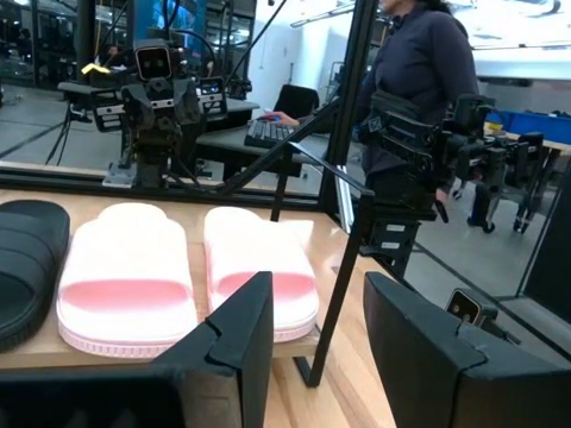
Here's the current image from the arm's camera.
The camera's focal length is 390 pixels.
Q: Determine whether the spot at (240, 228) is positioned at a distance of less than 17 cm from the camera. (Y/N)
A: N
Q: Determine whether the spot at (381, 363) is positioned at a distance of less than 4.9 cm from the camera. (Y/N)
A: N
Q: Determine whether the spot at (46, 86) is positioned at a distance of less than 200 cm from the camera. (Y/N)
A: N
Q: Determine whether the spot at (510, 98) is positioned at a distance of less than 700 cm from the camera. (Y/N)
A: Y
